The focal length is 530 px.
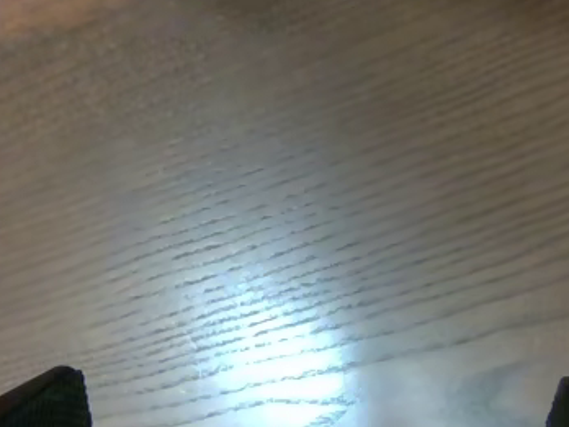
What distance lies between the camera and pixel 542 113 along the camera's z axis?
7.29 inches

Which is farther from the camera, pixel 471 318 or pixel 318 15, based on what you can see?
pixel 471 318

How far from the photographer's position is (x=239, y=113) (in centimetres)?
19.4

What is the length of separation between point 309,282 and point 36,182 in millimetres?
112

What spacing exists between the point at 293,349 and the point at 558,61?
149 millimetres

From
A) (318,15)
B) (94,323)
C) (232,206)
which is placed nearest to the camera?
(318,15)

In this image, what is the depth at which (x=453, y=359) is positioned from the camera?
21.8cm

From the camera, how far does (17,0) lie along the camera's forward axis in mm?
188

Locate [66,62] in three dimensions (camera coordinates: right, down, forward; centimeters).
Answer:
(-7.7, -5.4, 19.3)

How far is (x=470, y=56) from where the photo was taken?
0.18 metres

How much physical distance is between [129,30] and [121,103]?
26 millimetres

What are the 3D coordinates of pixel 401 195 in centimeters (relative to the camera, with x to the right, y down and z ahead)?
(4.4, -0.7, 19.9)

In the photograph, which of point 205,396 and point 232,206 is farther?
point 205,396

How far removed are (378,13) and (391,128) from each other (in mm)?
39

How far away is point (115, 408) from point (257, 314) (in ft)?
0.27

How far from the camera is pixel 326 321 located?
217mm

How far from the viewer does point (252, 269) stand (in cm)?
21.2

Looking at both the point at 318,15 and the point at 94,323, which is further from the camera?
the point at 94,323

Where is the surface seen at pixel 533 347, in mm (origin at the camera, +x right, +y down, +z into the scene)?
(104, 56, 213)

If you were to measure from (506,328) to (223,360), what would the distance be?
4.67 inches

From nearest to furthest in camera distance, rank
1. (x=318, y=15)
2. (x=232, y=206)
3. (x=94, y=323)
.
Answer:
(x=318, y=15)
(x=232, y=206)
(x=94, y=323)

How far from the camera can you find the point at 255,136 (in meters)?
0.20

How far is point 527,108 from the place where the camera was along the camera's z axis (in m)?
0.18
